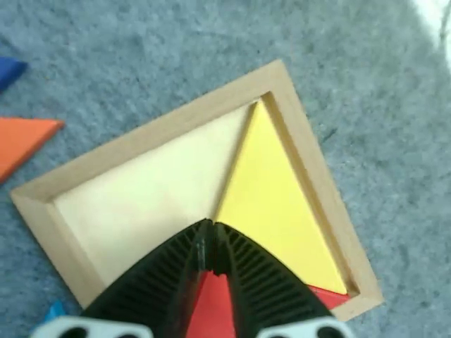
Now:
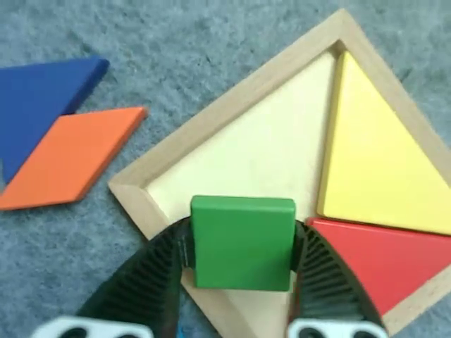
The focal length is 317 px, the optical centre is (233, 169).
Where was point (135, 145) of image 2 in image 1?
[48, 153]
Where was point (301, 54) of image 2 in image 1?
[231, 99]
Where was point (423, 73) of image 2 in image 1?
[346, 135]
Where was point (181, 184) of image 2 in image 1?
[90, 202]
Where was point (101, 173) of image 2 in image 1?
[8, 176]
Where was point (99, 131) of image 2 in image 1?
[6, 139]
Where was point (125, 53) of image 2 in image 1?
[49, 53]
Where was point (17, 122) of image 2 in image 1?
out of view
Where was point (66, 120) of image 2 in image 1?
out of view
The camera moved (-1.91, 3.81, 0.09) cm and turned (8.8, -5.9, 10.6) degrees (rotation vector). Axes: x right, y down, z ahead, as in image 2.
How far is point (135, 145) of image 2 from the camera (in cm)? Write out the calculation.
In image 1: (48, 153)
Lens distortion: small
Corrected for the turn = (48, 153) rotated by (-8.8, 5.9, -10.6) degrees = (92, 231)
Parallax in y = 231 - 145 = 86 px
Pixels from centre = 231 - 169 = 62 px
Depth = (focal length · move down - pixels from centre · move ahead) / parallax = (317 · 3.81 - 62 · 0.09) / 86 = (1207.77 - 5.58) / 86 = 1202.19 / 86 = 14.0 cm
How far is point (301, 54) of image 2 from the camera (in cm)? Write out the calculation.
In image 1: (231, 99)
Lens distortion: small
Corrected for the turn = (231, 99) rotated by (-8.8, 5.9, -10.6) degrees = (255, 147)
Parallax in y = 147 - 54 = 93 px
Pixels from centre = 147 - 169 = -22 px
Depth = (focal length · move down - pixels from centre · move ahead) / parallax = (317 · 3.81 - (-22) · 0.09) / 93 = (1207.77 - (-1.98)) / 93 = 1209.75 / 93 = 13.0 cm
